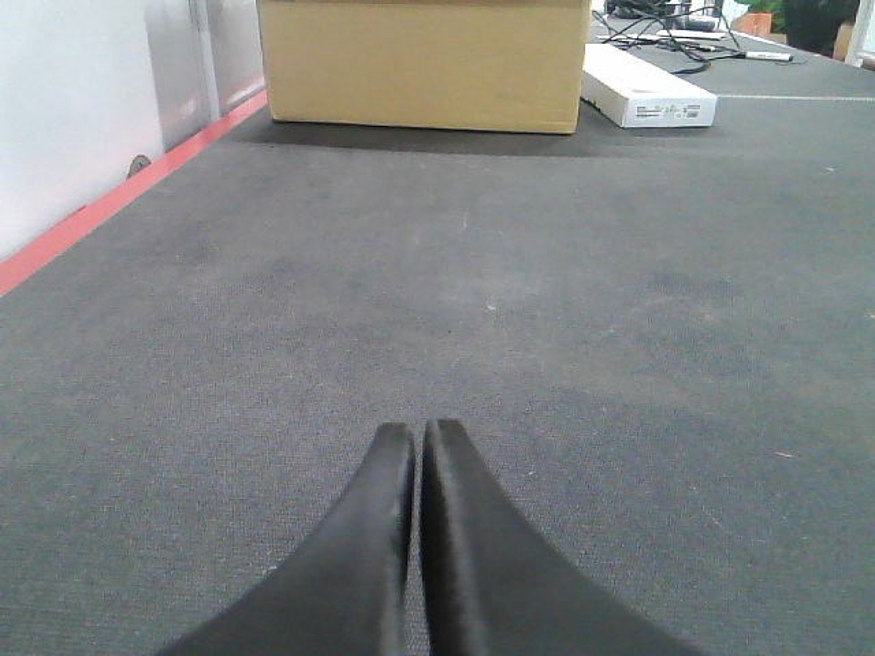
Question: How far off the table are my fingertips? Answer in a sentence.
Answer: The drop is 15.8 centimeters.

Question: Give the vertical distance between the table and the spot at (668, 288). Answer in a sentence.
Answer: It's 0.0 centimeters up.

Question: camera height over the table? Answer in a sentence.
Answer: It's 24.0 centimeters up.

